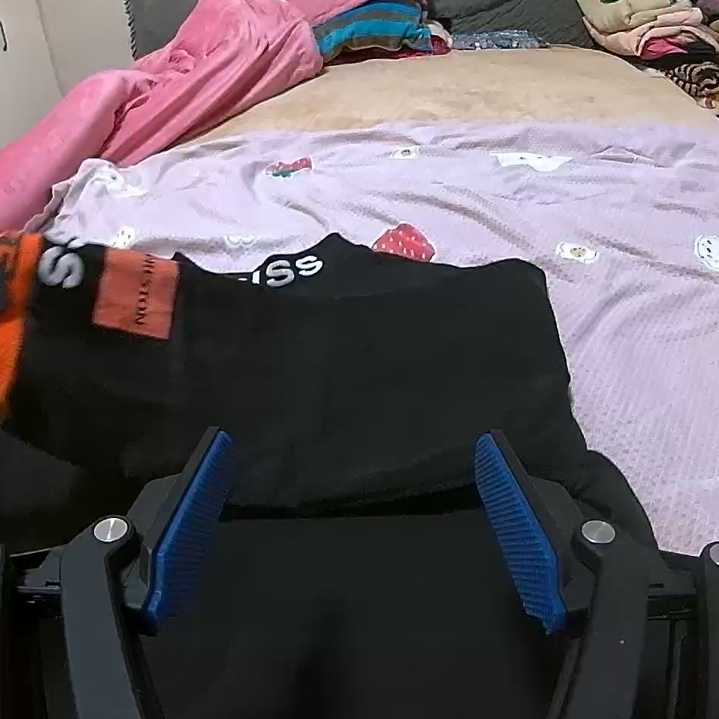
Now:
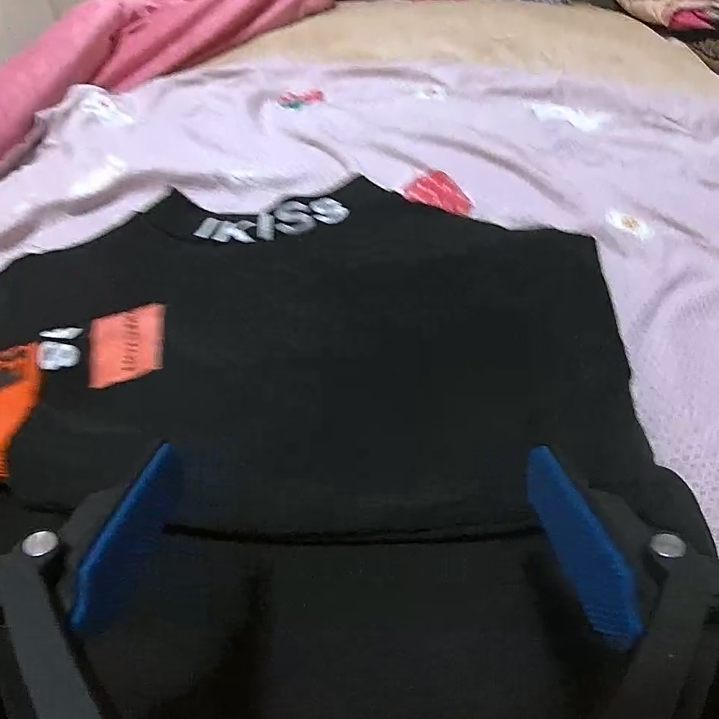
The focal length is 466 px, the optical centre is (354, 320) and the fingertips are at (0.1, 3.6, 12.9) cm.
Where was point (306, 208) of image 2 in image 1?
[290, 264]
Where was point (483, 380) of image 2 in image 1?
[437, 388]
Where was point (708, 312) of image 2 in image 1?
[650, 319]
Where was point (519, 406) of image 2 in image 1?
[467, 407]
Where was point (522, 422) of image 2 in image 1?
[476, 423]
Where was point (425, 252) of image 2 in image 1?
[393, 289]
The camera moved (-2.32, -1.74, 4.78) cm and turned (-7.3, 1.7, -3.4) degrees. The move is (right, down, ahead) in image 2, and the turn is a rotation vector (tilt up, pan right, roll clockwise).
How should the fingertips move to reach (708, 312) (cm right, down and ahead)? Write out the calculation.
Same point in image 1: (650, 319)
Lens distortion: too large to triangulate
Estimated depth ≈ 21.4 cm
Right of the camera ≈ 20.7 cm
Down from the camera ≈ -0.5 cm
Offset = (right, down, depth) − fingertips = (20.7, -0.5, 21.4) − (0.1, 3.6, 12.9) = (20.6, -4.1, 8.5) cm
Is that point where the fingertips would close? no
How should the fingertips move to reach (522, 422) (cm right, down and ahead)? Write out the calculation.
Same point in image 1: (476, 423)
Lens distortion: too large to triangulate
Estimated depth ≈ 17.2 cm
Right of the camera ≈ 6.6 cm
Down from the camera ≈ 4.0 cm
Offset = (right, down, depth) − fingertips = (6.6, 4.0, 17.2) − (0.1, 3.6, 12.9) = (6.5, 0.4, 4.3) cm
Is that point where the fingertips would close? no
